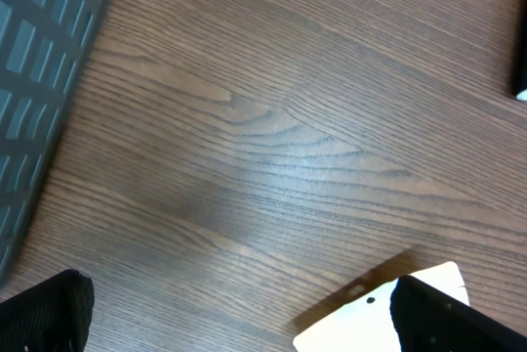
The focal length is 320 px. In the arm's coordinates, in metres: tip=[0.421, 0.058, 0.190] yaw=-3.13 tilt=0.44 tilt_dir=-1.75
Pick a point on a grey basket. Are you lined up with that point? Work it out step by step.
Grey basket: pixel (9, 45)
Spot straight below the gripper: (218, 207)
Error right in the picture ≈ -0.104 m
Error up in the picture ≈ 0.093 m
Picture right, in the arm's axes = (cos(yaw), sin(yaw)) = (cos(-3.13), sin(-3.13)) = (-1.000, -0.012)
Picture up, in the arm's axes = (-sin(yaw), cos(yaw)) = (0.012, -1.000)
Move = error right * picture right + error up * picture up = -0.104 * (-1.000, -0.012) + 0.093 * (0.012, -1.000) = (0.105, -0.092) m
New position = tip + move = (0.421, 0.058) + (0.105, -0.092) = (0.526, -0.034) m
Length of the move = sqrt(0.105^2 + (-0.092)^2) = 0.140 m
Lined up (within 0.02 m)? 0.140 >= 0.02, so no
